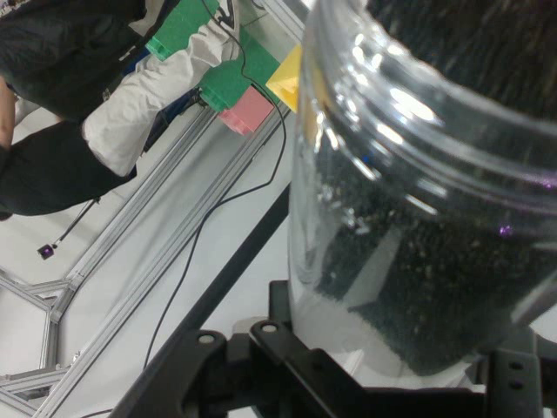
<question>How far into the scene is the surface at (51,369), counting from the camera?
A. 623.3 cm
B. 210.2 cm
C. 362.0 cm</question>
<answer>B. 210.2 cm</answer>
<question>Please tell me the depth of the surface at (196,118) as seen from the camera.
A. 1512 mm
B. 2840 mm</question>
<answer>B. 2840 mm</answer>
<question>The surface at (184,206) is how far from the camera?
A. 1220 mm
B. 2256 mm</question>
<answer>B. 2256 mm</answer>
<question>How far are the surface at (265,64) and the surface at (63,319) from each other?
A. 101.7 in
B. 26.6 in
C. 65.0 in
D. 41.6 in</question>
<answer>C. 65.0 in</answer>
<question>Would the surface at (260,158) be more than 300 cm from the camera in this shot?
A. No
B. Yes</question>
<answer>A. No</answer>
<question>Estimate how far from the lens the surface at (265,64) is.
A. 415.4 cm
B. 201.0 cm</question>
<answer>B. 201.0 cm</answer>
